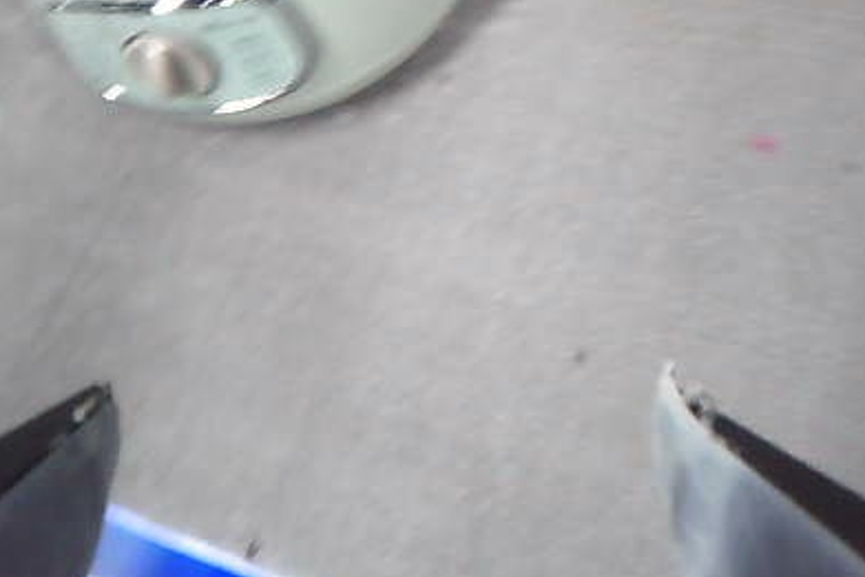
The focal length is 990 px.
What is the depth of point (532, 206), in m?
0.468
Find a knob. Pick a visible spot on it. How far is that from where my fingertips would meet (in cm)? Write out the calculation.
Where the fingertips would meet: at (401, 410), depth: about 13.4 cm
Knob: at (167, 65), depth: about 43.9 cm
Forward = object depth - fingertip depth = 43.9 - 13.4 = 30.5 cm
Right of the fingertips: about -10.4 cm
Down from the fingertips: about -9.3 cm
Straight-line distance = sqrt(forward^2 + right^2 + down^2) = sqrt(30.5^2 + (-10.4)^2 + (-9.3)^2) = 33.5 cm
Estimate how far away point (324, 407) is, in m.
0.443
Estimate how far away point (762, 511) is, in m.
0.104
